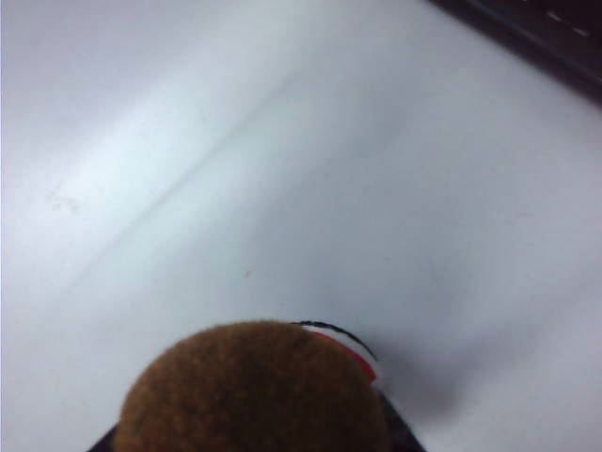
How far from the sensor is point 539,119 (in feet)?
0.560

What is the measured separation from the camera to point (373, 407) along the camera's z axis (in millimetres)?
71

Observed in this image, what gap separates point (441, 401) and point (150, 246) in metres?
0.136

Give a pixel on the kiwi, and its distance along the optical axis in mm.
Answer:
[255,390], 67 mm

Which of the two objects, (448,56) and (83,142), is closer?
(448,56)

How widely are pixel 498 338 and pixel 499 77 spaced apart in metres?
0.104

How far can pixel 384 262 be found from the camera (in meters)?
0.174

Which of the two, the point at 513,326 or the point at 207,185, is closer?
the point at 513,326

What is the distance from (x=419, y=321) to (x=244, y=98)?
0.120 metres

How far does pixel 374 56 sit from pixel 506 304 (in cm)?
11.4

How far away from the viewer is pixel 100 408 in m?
0.186

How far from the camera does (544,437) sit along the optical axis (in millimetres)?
161

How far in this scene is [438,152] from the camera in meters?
0.175

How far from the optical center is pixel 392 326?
0.172 m

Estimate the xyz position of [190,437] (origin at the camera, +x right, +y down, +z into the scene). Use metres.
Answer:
(-0.017, 0.031, 0.062)

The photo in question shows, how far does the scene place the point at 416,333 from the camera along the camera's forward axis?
170 mm

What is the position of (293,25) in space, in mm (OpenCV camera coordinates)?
(-6, -88, 189)
